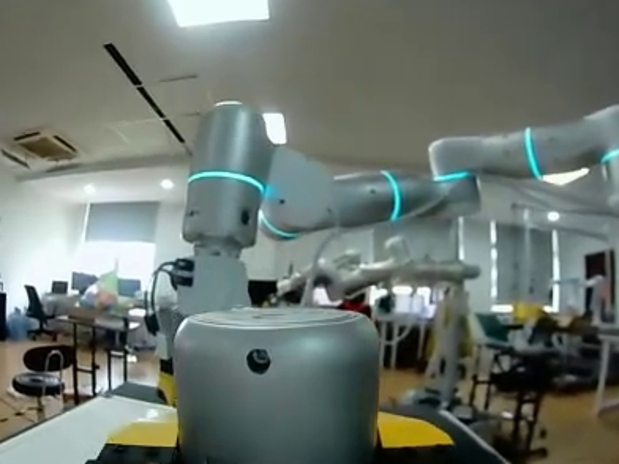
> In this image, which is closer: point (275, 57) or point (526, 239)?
point (275, 57)
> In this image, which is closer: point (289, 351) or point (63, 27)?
point (289, 351)
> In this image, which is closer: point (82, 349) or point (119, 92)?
point (119, 92)
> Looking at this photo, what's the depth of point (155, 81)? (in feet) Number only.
7.8
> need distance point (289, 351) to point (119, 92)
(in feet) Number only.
10.3
